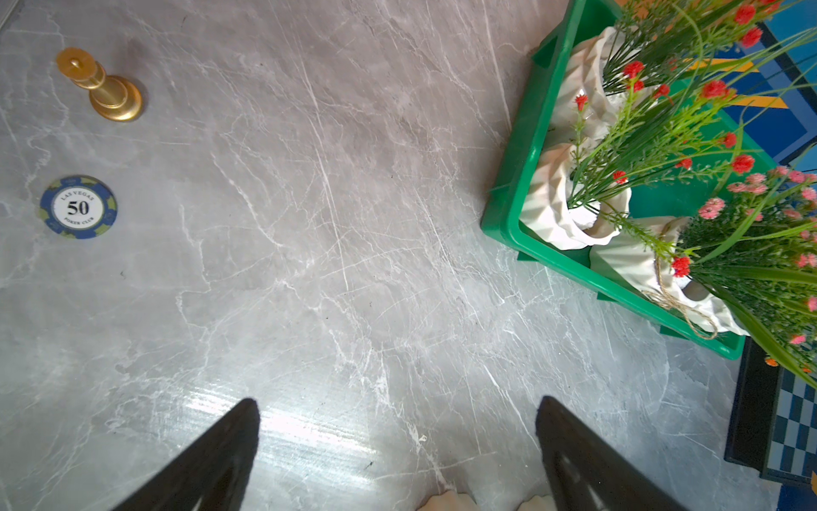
The planar move that aligns the end effector with the blue poker chip is 22.2 centimeters left and 2.7 centimeters up.
The gripper's remaining advance to be level with the blue poker chip is 12.7 centimeters.
